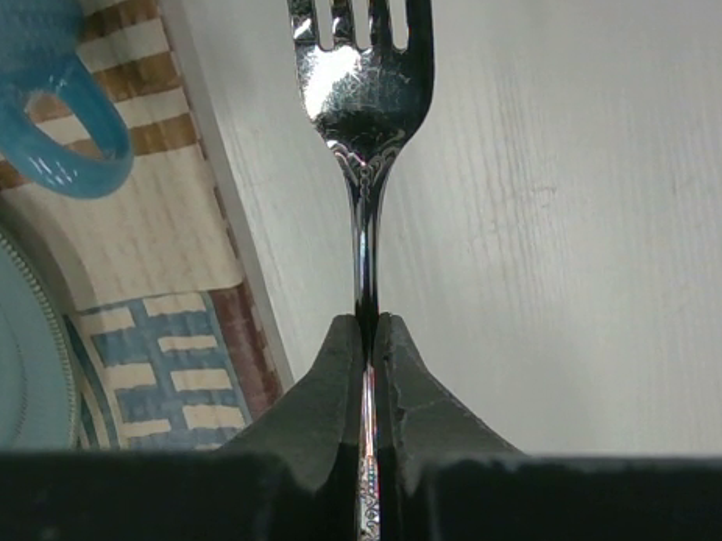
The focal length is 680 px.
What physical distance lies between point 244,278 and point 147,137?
0.228 feet

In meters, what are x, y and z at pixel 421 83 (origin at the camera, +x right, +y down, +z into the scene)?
(0.012, -0.036, 0.129)

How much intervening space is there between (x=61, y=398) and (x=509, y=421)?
20.5 cm

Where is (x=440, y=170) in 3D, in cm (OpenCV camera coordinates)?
(3.3, -4.2, 27.9)

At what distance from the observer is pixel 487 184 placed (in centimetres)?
28.0

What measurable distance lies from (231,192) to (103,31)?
0.079m

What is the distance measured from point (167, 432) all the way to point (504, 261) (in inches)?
6.94

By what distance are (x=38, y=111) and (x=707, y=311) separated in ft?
0.980

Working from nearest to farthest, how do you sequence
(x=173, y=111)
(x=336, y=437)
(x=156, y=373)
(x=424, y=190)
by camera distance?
(x=336, y=437) → (x=173, y=111) → (x=424, y=190) → (x=156, y=373)

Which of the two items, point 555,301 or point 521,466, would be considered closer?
point 521,466

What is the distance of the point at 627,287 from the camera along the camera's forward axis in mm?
293

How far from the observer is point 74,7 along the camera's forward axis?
9.97 inches

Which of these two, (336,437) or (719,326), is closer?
(336,437)

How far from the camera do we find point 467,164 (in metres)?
0.277

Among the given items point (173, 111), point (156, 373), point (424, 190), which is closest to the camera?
point (173, 111)

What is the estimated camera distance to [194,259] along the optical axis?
288 mm

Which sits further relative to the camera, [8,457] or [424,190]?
[424,190]

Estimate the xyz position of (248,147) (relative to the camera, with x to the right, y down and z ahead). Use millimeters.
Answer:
(-46, -51, 280)

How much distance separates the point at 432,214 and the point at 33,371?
7.48 inches

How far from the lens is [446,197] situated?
0.283 m

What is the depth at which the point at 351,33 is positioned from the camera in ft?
0.417

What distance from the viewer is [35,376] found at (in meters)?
0.304

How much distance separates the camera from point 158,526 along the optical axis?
1.29 inches
